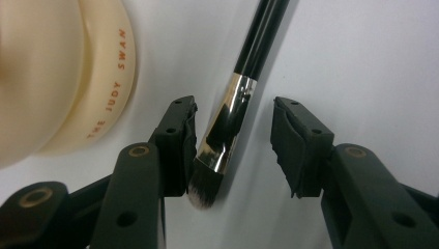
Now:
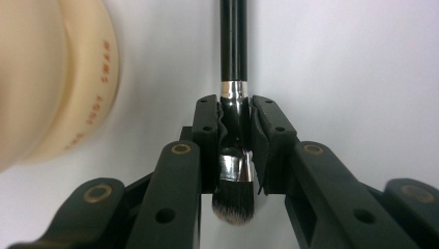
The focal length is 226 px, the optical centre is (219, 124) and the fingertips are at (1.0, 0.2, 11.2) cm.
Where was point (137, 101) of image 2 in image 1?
[155, 91]
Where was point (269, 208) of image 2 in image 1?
[303, 209]
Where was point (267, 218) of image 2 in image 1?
[301, 218]
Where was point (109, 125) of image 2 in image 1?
[130, 113]
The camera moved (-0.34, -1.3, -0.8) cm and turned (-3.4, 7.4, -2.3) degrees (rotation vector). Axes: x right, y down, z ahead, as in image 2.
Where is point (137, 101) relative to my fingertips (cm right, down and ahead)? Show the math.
Same point in image 1: (155, 91)
Lens distortion: small
Corrected for the turn = (155, 91) rotated by (3.4, -7.4, 2.3) degrees = (123, 72)
Shift in y = 72 - 101 = -29 px
Pixels from centre = 72 - 124 = -52 px
Depth = (focal length * move down - pixels from centre * move ahead) / shift = (226 * (-1.3) - (-52) * (-0.8)) / (-29) = (-293.8 - 41.6) / (-29) = -335.4 / (-29) = 11.6 cm
Right of the camera = (x - centre x) * depth / focal length = (137 - 219) * 11.6 / 226 = -4.2 cm
Down from the camera = (y - centre y) * depth / focal length = (101 - 124) * 11.6 / 226 = -1.2 cm
Offset = (right, down, depth) - fingertips = (-4.2, -1.2, 11.6) - (1.0, 0.2, 11.2) = (-5.2, -1.4, 0.4) cm
If I closed now, would that point be between the fingertips? no
